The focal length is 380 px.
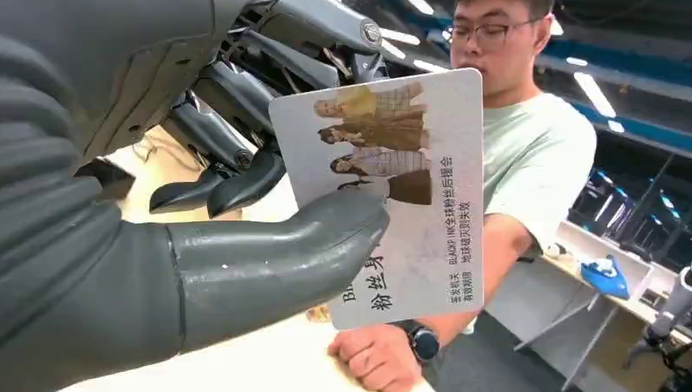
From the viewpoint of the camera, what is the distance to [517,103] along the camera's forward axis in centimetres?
74.4

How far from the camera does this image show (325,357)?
0.504 metres

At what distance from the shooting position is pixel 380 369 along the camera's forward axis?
0.484m

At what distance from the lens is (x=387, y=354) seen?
1.615 feet

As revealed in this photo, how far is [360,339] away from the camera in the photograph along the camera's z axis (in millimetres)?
499

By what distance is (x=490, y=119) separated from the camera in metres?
0.775

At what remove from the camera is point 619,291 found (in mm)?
2298

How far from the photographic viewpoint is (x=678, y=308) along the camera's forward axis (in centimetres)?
153.8
